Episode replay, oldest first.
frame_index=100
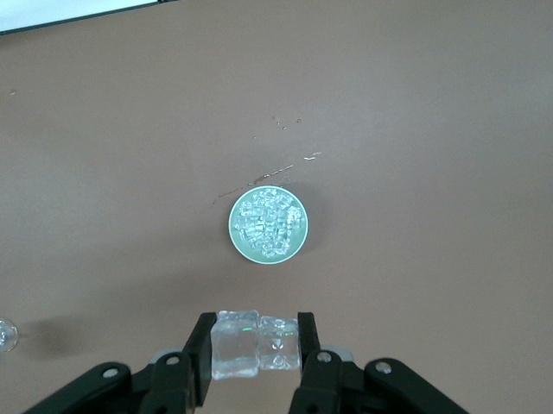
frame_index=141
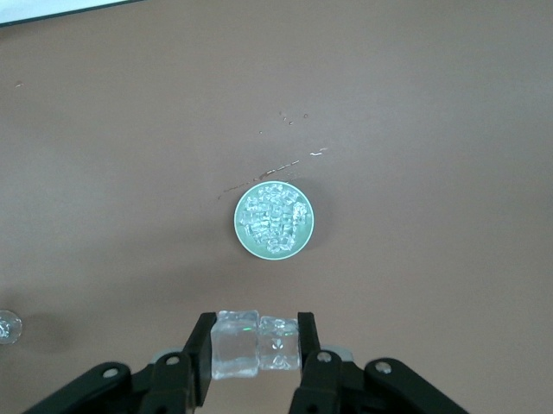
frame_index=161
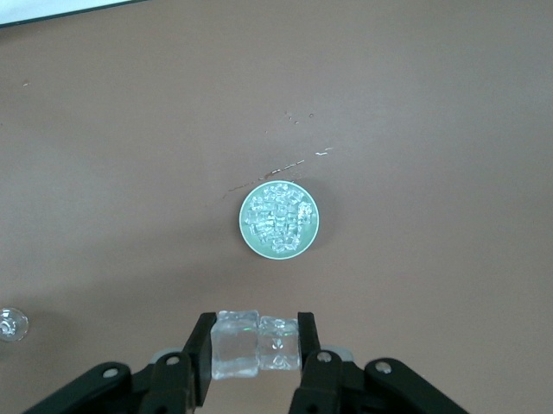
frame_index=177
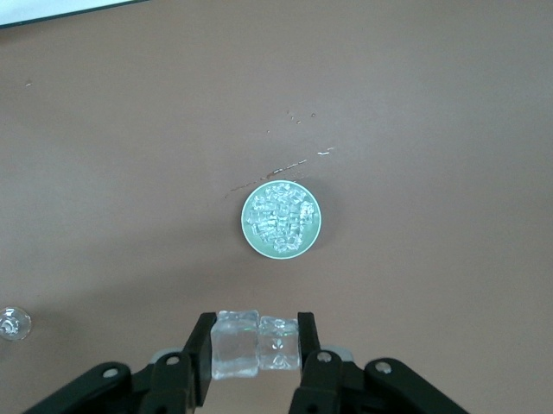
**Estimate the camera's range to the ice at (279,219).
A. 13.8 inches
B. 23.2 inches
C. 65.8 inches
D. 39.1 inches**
B. 23.2 inches

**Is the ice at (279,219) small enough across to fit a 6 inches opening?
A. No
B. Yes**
B. Yes

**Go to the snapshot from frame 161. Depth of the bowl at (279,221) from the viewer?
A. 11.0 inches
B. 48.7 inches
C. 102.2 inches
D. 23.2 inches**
D. 23.2 inches

